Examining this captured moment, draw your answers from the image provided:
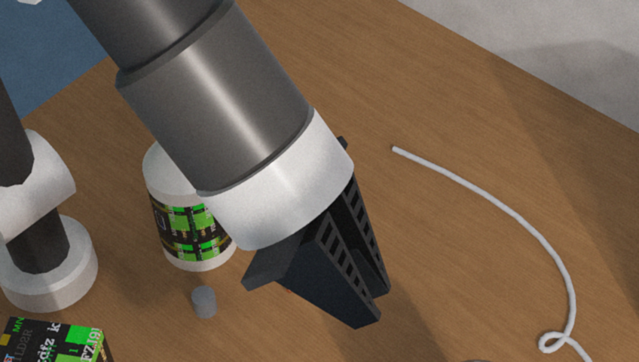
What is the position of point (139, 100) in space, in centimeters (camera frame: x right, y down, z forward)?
(-7.1, -3.1, 43.3)

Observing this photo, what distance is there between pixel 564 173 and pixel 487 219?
3.44 inches

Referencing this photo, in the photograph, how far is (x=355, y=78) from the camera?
3.469ft

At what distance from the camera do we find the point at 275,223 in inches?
17.54

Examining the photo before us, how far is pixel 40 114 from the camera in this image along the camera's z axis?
1.04 meters

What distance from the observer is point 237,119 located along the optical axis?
1.411 feet

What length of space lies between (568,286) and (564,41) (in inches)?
9.20

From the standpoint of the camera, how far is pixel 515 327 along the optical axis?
879 mm

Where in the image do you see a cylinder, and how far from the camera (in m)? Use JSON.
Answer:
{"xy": [204, 302], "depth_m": 0.882}

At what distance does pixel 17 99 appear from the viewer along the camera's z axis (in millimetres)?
1890

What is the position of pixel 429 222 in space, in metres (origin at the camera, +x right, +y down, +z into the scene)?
(0.095, 0.036, 0.947)

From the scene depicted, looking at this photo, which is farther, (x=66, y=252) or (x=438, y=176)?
(x=438, y=176)

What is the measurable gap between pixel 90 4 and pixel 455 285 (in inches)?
21.52

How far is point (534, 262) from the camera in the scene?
91.8 centimetres

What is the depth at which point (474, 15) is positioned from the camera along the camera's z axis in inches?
41.57

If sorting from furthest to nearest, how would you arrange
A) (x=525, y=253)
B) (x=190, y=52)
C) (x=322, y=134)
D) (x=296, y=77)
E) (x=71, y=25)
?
(x=71, y=25) > (x=296, y=77) > (x=525, y=253) > (x=322, y=134) > (x=190, y=52)

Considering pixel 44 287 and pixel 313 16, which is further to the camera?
pixel 313 16

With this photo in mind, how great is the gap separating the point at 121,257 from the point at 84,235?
43mm
